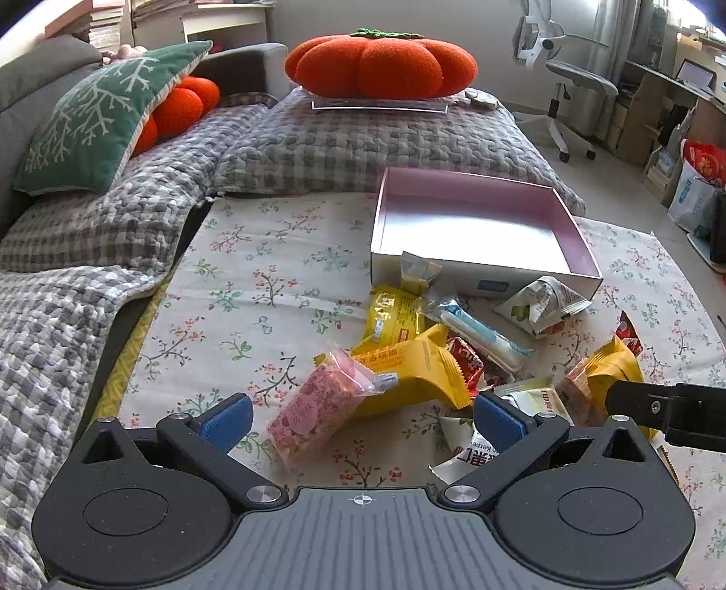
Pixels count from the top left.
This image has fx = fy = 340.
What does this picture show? A black gripper with blue pads is held over a table with a floral cloth, where wrapped packets lie in front of an empty open box.
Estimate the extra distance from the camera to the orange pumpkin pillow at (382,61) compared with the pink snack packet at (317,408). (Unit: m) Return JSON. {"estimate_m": 0.205}
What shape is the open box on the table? Rectangular and shallow
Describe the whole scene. A gripper reaches over a table in a living space, with a scatter of colourful packets and an open, empty box on a floral tablecloth. Behind the table is seating draped in grey checked fabric, with orange pumpkin-like cushions and a green pillow with a white branch design. An office chair and a cluttered desk stand in the background on the right.
